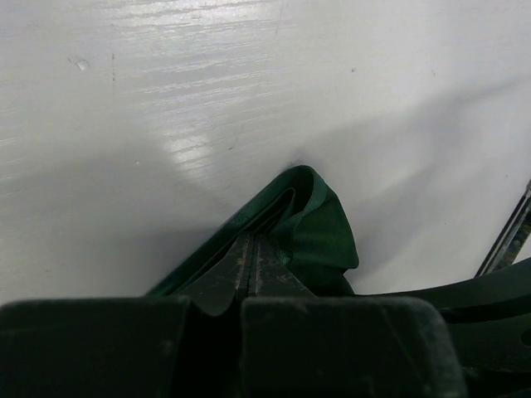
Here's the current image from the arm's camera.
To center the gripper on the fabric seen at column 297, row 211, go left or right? I'm going with right.
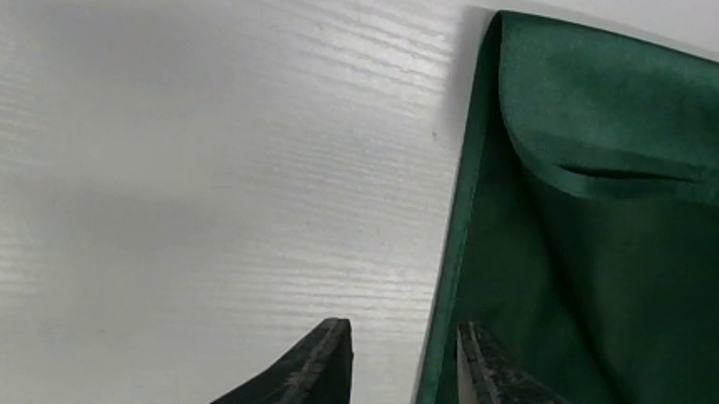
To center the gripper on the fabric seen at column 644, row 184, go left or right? I'm going with right.
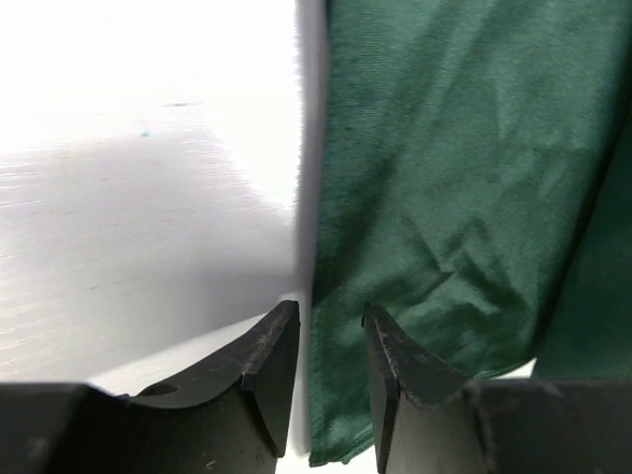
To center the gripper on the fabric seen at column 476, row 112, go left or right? I'm going with right.
